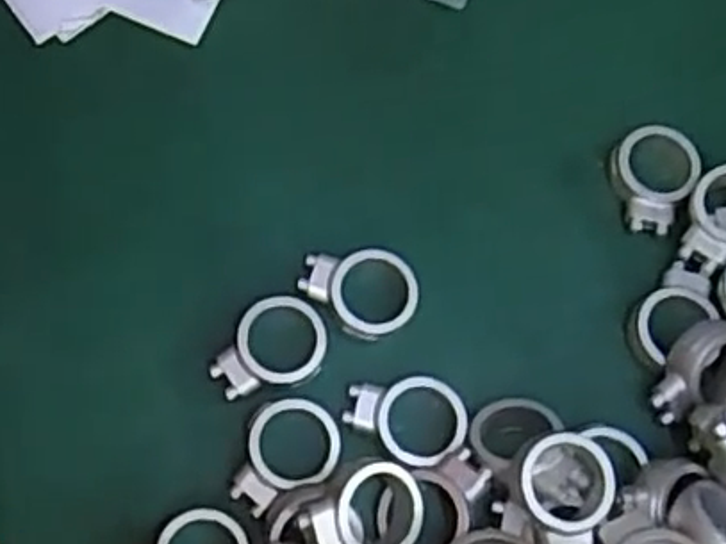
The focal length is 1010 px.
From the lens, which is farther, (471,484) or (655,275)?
(655,275)

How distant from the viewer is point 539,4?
0.346 metres

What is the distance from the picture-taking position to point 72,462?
281 millimetres

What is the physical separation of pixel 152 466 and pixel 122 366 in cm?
3.2

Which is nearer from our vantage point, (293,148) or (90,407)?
(90,407)

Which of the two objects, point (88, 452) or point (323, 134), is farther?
point (323, 134)

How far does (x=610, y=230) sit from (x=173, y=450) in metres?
0.150

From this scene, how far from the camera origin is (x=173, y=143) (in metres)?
0.320

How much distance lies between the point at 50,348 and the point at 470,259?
0.424 ft

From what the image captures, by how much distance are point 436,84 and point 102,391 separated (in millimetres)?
144

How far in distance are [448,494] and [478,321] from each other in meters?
0.056

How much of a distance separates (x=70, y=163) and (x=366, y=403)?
121 millimetres

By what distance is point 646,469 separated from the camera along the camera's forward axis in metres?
0.287

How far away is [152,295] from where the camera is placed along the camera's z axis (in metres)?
0.304

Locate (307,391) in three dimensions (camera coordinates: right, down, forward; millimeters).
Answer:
(-16, 34, 289)

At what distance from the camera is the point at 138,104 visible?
0.323 metres

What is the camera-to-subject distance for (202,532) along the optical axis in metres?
0.273

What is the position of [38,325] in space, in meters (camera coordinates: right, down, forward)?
(-0.097, 0.016, 0.296)

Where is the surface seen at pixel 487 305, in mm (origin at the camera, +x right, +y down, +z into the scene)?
(37, 10, 311)

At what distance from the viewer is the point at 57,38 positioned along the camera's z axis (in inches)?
12.68

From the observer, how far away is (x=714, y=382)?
0.302 meters
